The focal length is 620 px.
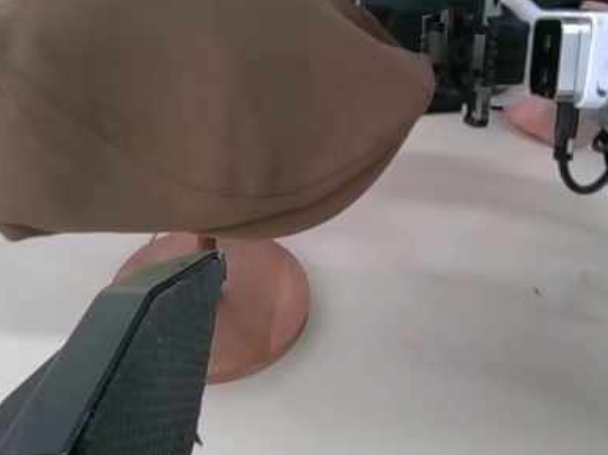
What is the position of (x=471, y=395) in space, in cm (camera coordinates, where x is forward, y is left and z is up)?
(40.0, -11.1, -11.1)

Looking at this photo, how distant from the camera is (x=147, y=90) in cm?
25.5

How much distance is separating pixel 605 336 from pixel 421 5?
276 millimetres

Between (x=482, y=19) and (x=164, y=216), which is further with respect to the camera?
(x=482, y=19)

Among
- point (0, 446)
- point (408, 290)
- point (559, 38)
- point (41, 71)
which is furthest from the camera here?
point (408, 290)

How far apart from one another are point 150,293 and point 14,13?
0.219 meters

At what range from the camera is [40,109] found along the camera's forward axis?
0.838 ft

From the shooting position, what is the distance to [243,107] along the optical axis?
0.256m

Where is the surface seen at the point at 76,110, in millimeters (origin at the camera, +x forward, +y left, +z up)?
(255, 89, 46)

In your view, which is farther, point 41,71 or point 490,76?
point 490,76

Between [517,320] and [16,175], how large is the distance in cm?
34.4

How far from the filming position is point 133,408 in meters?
0.072

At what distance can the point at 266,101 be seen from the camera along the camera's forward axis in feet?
0.845

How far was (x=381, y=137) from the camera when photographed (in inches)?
10.49

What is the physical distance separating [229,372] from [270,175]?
18.0 centimetres

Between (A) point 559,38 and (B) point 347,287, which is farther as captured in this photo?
(B) point 347,287

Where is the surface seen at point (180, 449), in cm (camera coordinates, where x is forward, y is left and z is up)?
(8.6, 1.7, -3.0)

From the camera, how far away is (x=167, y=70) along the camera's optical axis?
255 mm

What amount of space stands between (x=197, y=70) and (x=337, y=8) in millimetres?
81

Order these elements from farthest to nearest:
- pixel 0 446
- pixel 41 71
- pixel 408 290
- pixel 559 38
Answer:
pixel 408 290, pixel 559 38, pixel 41 71, pixel 0 446

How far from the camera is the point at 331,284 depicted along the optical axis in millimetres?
468

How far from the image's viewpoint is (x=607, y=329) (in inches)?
17.60

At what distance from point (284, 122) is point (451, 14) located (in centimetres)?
15.9
